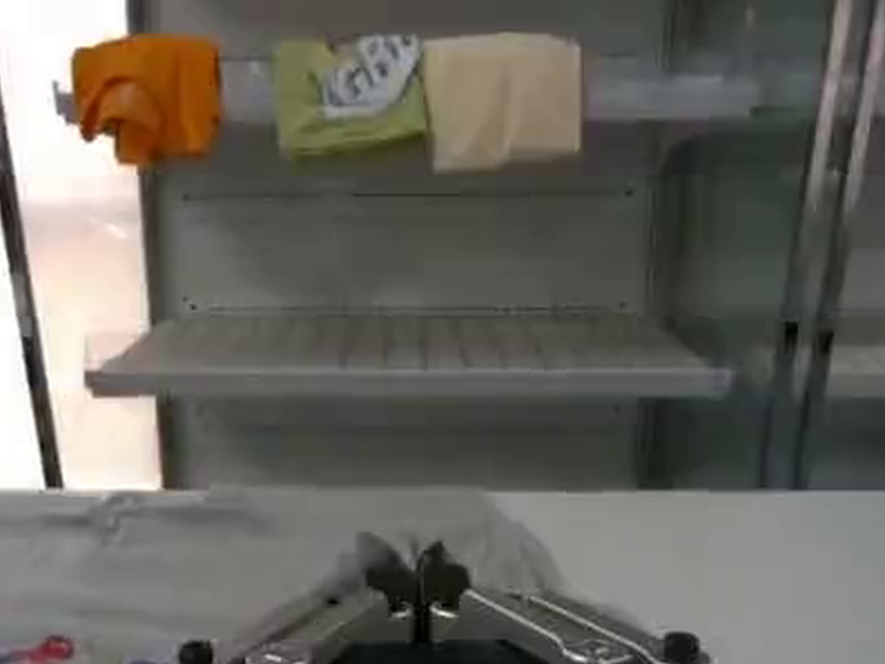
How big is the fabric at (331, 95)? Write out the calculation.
True size: about 18.3 cm
Endpoints: (274, 101), (421, 88)
Apparent size = sqrt((421 - 274)^2 + (101 - 88)^2) = 148 px
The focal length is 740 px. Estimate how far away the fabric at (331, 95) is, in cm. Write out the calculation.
Depth = focal length * true size / apparent size = 740 * 18.3 / 148 = 91.5 cm
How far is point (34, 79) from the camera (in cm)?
146.9
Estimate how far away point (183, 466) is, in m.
1.443
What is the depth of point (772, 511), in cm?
47.7
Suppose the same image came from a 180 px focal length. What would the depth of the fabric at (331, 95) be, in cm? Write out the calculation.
Depth = focal length * true size / apparent size = 180 * 18.3 / 148 = 22.3 cm
